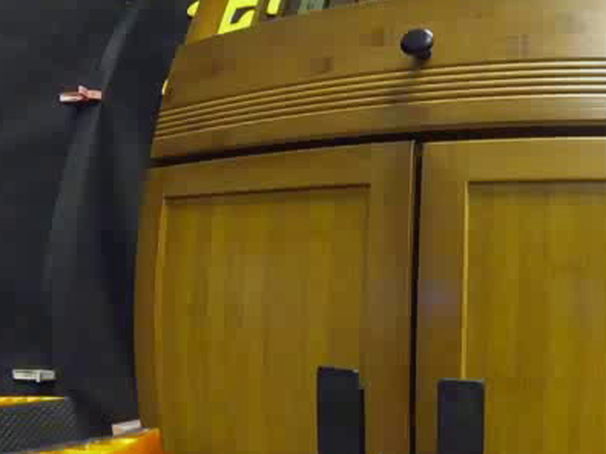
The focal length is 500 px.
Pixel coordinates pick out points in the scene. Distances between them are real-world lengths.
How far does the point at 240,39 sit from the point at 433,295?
338 millimetres

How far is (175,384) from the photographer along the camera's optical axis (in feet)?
1.37

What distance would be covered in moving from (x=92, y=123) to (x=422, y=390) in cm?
104.6

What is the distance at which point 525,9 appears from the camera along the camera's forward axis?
323mm

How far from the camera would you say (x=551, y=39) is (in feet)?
1.01

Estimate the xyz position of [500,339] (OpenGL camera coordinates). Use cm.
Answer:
(12.4, -8.3, -28.8)

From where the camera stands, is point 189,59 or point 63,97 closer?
point 189,59

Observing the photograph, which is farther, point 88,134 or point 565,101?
point 88,134

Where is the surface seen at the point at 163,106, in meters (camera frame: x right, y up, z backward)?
(-0.150, 0.137, -0.483)

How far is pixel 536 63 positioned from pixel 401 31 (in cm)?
11.8

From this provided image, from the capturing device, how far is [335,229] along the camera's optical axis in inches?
14.34

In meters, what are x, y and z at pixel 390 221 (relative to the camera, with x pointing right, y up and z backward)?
(0.061, 0.004, -0.343)

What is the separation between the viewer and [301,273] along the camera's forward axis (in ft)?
1.22

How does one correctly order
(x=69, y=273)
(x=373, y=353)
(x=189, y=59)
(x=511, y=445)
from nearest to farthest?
(x=511, y=445)
(x=373, y=353)
(x=189, y=59)
(x=69, y=273)

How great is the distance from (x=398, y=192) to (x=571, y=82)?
155 mm

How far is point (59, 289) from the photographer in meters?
1.00

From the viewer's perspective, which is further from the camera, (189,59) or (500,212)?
(189,59)

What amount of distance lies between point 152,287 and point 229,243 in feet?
0.31

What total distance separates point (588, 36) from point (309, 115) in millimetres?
229

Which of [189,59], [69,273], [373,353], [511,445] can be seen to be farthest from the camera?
[69,273]

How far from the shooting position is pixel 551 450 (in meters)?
0.26

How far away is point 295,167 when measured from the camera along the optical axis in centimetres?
39.0

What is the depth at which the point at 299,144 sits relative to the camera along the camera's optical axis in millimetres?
400
